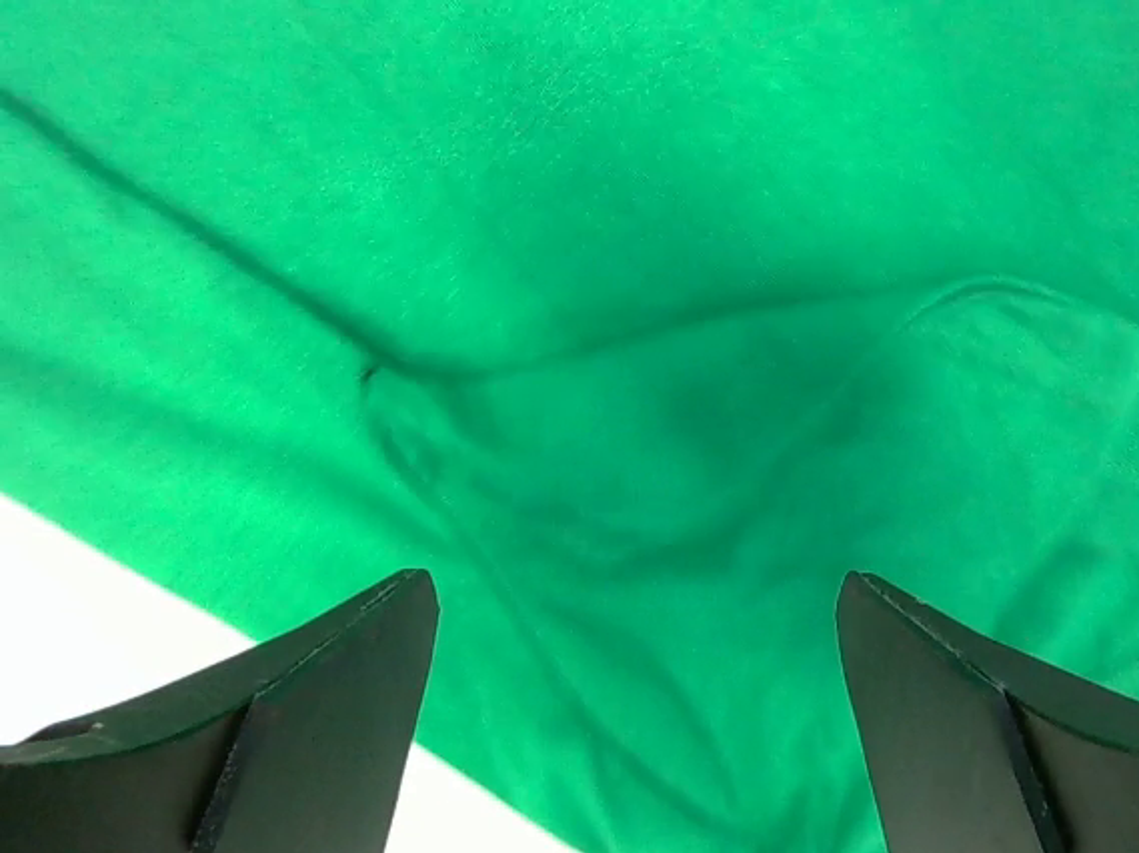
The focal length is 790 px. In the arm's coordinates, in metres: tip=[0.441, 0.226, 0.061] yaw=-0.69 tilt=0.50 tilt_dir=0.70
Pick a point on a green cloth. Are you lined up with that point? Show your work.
Green cloth: at (637, 319)
Spot straight below the gripper: (616, 482)
Error right in the image ~ 0.005 m
Error up in the image ~ 0.041 m
Image right, in the arm's axes = (cos(yaw), sin(yaw)) = (cos(-0.69), sin(-0.69)) = (0.771, -0.637)
Image up, in the arm's axes = (-sin(yaw), cos(yaw)) = (0.637, 0.771)
Move = error right * image right + error up * image up = 0.005 * (0.771, -0.637) + 0.041 * (0.637, 0.771) = (0.030, 0.028) m
Target = tip + move = (0.441, 0.226) + (0.030, 0.028) = (0.471, 0.254) m
Distance to move = sqrt(0.030**2 + 0.028**2) = 0.041 m
Lined up (within 0.02 m)? 0.041 >= 0.02, so no
